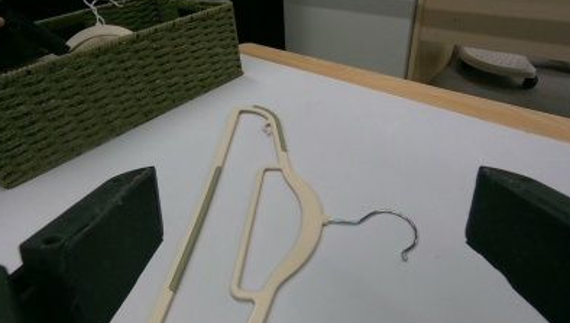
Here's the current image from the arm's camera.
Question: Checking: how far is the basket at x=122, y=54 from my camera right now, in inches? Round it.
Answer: 16 in

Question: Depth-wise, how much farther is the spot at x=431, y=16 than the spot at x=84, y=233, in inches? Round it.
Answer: 50 in

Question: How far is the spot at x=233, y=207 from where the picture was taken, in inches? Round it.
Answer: 12 in

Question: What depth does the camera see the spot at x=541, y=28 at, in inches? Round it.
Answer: 44 in

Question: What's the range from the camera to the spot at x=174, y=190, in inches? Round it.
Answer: 13 in

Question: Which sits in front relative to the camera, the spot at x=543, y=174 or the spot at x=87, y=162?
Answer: The spot at x=543, y=174

